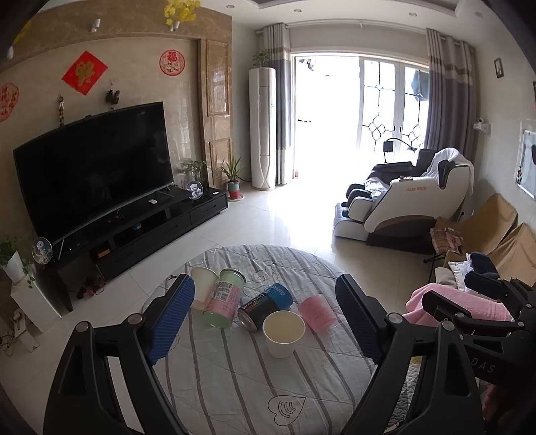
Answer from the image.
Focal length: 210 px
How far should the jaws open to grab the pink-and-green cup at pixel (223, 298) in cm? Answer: 6.3 centimetres
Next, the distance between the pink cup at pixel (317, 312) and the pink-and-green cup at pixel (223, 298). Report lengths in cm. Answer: 19.5 centimetres
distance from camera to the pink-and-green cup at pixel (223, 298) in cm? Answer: 40.7 centimetres
